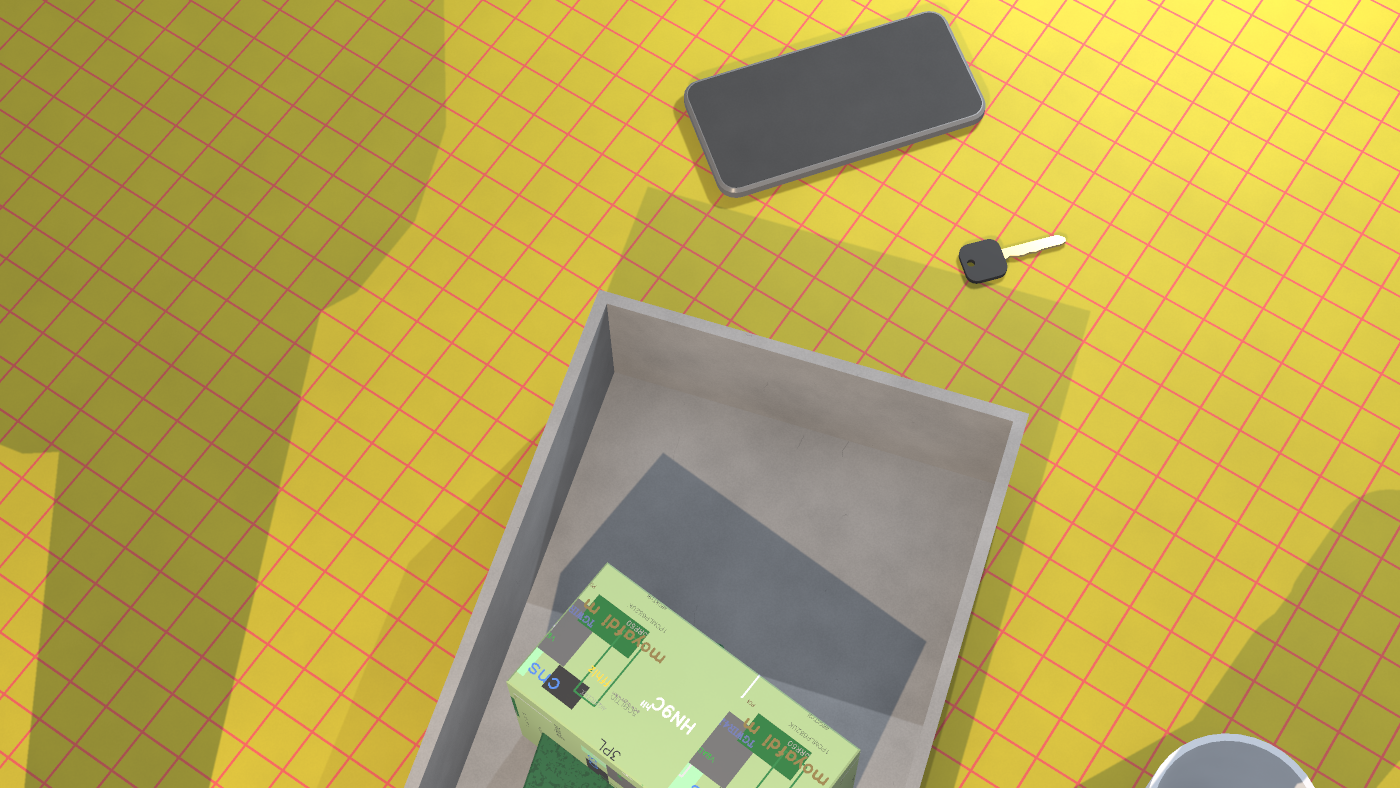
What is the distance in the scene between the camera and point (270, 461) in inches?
41.13

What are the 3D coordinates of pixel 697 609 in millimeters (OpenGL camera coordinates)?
(-1, -98, -1008)

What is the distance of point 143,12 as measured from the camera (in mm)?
1153

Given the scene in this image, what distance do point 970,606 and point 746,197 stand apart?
26.9 cm

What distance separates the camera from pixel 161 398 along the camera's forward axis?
1059 millimetres

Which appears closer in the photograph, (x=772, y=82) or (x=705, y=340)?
(x=705, y=340)

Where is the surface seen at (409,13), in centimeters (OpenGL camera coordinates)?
(-15.1, 19.8, -115.0)

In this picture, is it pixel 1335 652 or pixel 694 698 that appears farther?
pixel 1335 652

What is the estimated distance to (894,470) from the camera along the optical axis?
1.036 m

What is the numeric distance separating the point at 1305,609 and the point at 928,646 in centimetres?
17.4

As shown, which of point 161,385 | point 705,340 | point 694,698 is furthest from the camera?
point 161,385

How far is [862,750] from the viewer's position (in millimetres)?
979

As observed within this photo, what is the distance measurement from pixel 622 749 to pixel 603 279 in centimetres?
27.3

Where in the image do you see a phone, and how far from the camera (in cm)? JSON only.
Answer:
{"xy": [833, 104], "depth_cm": 111.4}

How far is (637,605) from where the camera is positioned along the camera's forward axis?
92.4 cm

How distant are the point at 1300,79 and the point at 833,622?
38.1cm

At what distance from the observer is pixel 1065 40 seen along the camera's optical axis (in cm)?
113.8

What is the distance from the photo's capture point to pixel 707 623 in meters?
1.005
